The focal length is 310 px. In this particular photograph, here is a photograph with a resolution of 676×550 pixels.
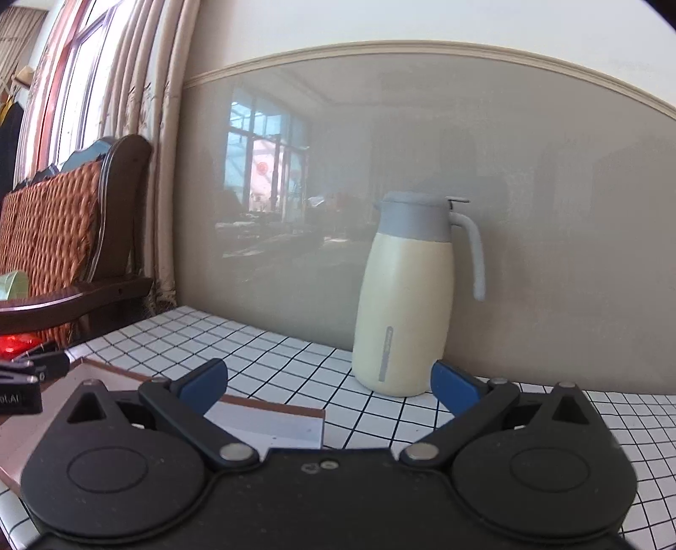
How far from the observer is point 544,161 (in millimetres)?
392

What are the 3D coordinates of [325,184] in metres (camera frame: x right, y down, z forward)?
(-0.009, -0.183, 0.540)

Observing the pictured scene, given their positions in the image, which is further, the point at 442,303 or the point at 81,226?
the point at 81,226

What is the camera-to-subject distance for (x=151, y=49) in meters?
0.554

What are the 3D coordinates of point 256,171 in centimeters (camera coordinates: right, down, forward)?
(-14.8, -23.1, 58.7)

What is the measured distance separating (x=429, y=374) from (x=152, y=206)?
2.228 ft

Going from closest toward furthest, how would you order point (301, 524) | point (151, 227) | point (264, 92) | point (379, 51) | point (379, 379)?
point (301, 524) → point (379, 379) → point (379, 51) → point (264, 92) → point (151, 227)

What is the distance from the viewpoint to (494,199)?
44.0cm

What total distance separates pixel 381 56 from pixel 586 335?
0.611 m

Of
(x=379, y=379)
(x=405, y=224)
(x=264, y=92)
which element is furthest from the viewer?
(x=264, y=92)

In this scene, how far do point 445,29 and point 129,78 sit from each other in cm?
78.0

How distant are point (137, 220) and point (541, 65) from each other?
0.906 metres

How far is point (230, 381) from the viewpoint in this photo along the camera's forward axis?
16.45 inches

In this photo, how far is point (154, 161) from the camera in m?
0.617

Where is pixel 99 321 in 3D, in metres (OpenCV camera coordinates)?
(-0.493, 0.073, 0.540)

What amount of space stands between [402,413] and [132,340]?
0.465 meters

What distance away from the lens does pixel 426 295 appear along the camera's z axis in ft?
1.245

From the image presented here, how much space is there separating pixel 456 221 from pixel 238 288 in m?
0.461

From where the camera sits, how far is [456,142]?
0.443m

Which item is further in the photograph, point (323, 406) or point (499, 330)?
point (499, 330)

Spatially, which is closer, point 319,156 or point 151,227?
point 319,156

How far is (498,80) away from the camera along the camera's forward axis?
1.273ft

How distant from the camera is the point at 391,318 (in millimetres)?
390
